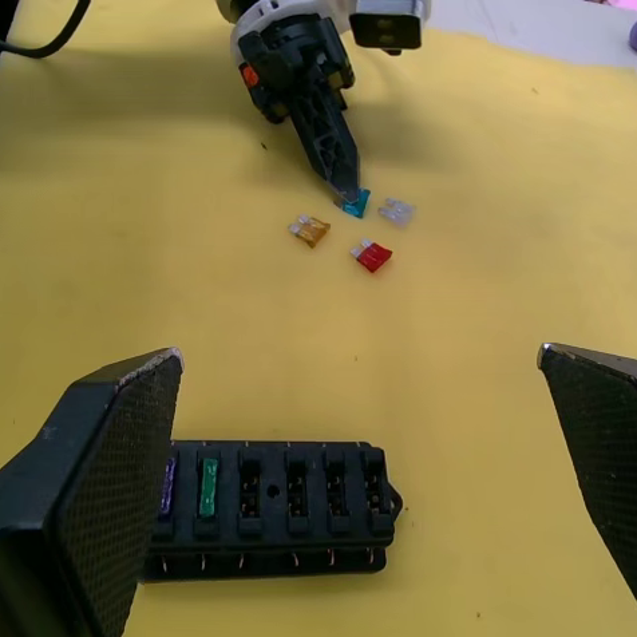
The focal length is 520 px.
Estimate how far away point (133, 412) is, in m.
0.077
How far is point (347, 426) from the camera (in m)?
0.226
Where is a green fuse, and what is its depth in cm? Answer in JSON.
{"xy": [210, 465], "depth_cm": 18.6}
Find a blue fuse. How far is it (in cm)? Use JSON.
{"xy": [352, 208], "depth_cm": 29.8}
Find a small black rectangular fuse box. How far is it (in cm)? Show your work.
Position in the image: (252, 509)
Opposite edges: (272, 442), (272, 574)
Size in pixels = 574 - 442 = 132 px
True size ~ 4.7 cm
Depth = focal length * true size / size in pixels = 520 * 4.7 / 132 = 18.5 cm
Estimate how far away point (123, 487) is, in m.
0.072
